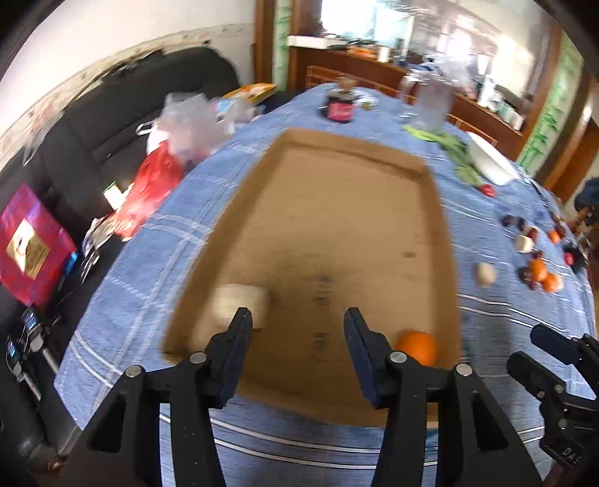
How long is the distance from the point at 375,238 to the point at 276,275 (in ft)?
0.353

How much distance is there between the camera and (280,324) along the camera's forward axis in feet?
0.558

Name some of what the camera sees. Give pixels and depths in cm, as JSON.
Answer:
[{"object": "cardboard tray", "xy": [337, 232], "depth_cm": 22.5}, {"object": "orange", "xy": [417, 347], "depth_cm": 14.0}]

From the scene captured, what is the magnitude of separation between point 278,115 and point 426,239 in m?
0.322

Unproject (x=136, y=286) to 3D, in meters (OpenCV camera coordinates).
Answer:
(-0.144, 0.030, 0.165)

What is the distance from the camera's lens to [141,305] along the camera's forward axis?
6.22 inches

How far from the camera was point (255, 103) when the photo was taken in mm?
877

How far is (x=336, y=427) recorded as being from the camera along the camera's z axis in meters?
0.128

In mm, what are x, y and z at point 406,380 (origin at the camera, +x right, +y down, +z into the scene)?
(35, 42, 61)

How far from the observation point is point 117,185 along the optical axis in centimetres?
65.7

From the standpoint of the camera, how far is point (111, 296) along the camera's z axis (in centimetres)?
15.5

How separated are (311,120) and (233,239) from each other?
0.941 ft

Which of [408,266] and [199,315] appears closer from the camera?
[199,315]

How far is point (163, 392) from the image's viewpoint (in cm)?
6.0

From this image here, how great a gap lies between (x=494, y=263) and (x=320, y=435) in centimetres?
28.7

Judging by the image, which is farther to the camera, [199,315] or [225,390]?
[199,315]

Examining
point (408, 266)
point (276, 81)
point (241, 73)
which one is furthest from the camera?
point (276, 81)

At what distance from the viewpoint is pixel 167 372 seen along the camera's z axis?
2.66 inches
